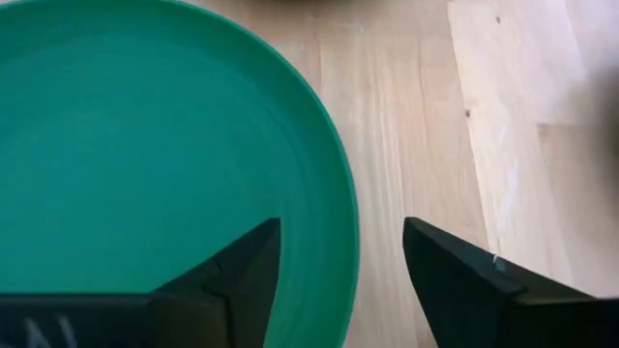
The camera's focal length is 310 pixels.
which of the spot at pixel [560, 44] and the spot at pixel [578, 210] does the camera see from farther away
Use a full sentence. Of the spot at pixel [560, 44] and the spot at pixel [578, 210], the camera is farther from the spot at pixel [560, 44].
which of the spot at pixel [374, 307] and the spot at pixel [490, 103] does the camera see from farther away
Use a full sentence. Of the spot at pixel [374, 307] and the spot at pixel [490, 103], the camera is farther from the spot at pixel [490, 103].
which of the spot at pixel [307, 175] and the spot at pixel [318, 53] does the camera see from farther away
Use a full sentence. Of the spot at pixel [307, 175] and the spot at pixel [318, 53], the camera is farther from the spot at pixel [318, 53].
Compute the depth of the spot at pixel [460, 155] in camera coordinates. (Unit: inches) Use a full sentence. The photo places the spot at pixel [460, 155] at a depth of 7.5 in.
Checking: how far is the spot at pixel [374, 307] from the spot at pixel [307, 175], in inches? Use a full sentence. The vector from the spot at pixel [374, 307] to the spot at pixel [307, 175] has a length of 3.1 in.
